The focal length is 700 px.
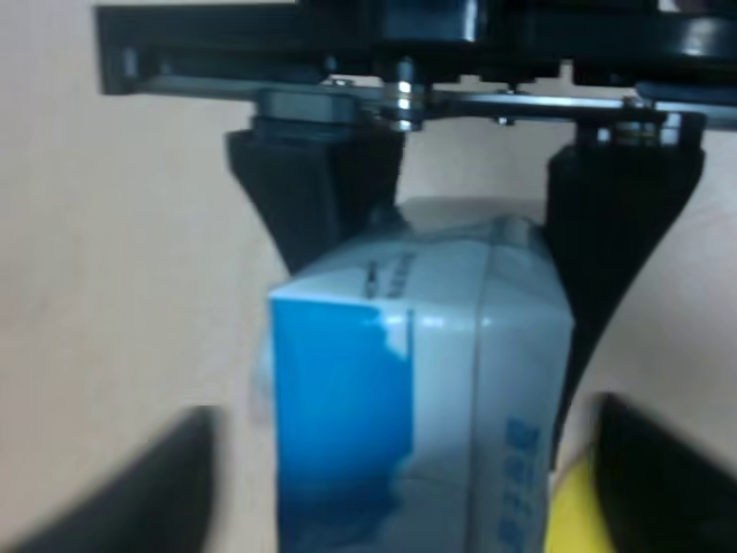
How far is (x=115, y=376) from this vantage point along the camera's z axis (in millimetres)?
421

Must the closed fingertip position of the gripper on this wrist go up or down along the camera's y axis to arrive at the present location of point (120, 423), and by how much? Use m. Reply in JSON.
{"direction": "down", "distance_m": 0.052}

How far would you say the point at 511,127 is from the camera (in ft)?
1.393

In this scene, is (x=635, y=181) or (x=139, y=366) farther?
(x=139, y=366)

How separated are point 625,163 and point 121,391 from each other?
14.26 inches

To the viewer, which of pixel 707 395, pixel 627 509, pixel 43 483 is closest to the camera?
pixel 627 509

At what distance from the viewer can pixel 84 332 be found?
43.8 cm

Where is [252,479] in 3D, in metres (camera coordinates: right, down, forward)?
(-0.017, 0.027, 0.096)

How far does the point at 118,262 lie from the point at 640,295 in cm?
31.8

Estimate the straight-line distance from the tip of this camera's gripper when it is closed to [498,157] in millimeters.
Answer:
322

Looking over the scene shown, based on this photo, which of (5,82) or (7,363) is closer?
(7,363)

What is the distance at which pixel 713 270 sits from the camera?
1.187ft

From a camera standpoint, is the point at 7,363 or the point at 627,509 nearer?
the point at 627,509

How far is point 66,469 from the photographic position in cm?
40.3

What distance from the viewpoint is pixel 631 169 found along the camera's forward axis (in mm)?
121

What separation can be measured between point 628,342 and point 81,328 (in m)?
0.323

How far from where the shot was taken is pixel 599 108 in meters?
0.121

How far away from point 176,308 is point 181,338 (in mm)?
21

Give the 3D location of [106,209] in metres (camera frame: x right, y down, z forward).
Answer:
(-0.181, -0.048, 0.474)

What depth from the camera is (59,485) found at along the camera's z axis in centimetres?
40.0

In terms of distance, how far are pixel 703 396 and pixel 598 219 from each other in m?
0.253

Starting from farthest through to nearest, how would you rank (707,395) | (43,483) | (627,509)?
(43,483) > (707,395) > (627,509)

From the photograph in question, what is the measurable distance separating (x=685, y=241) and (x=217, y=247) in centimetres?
27.3

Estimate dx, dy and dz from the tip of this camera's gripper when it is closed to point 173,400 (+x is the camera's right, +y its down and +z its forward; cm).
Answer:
(-12.0, 3.9, 28.2)

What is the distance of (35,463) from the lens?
0.410 meters

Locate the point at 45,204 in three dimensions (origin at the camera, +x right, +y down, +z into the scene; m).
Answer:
(-0.228, -0.053, 0.488)

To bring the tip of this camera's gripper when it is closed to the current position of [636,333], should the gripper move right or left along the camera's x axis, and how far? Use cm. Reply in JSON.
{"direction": "right", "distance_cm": 13.0}
